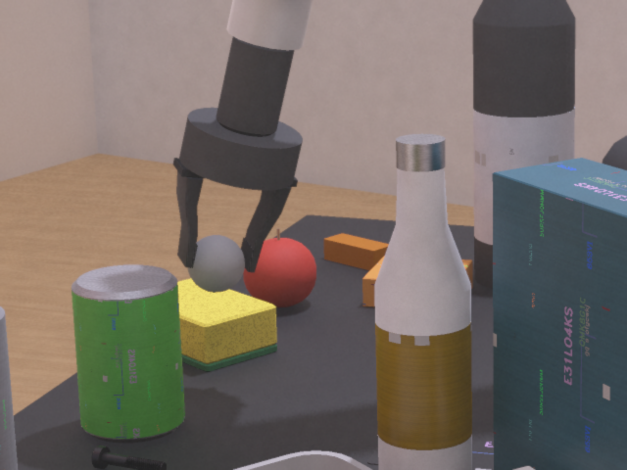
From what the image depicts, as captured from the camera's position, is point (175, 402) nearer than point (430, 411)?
No

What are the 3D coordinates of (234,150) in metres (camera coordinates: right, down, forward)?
(-0.055, -0.059, 1.228)

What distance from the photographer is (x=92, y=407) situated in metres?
1.220

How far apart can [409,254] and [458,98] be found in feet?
14.056

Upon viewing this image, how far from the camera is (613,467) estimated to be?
1.003 metres

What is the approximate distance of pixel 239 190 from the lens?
566.4 centimetres

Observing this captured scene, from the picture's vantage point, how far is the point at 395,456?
43.23 inches

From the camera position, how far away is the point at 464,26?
5.239 meters

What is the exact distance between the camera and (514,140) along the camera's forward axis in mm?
1495

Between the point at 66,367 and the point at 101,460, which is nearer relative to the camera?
the point at 101,460

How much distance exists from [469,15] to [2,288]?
1610 millimetres

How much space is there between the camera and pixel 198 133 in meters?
1.239

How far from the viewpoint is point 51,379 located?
399.4cm

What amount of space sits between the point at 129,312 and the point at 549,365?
1.000 feet

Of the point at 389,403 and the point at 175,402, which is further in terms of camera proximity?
the point at 175,402

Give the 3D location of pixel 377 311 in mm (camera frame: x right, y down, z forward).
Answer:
(40, 48, 1087)

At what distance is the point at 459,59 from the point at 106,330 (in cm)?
416.3
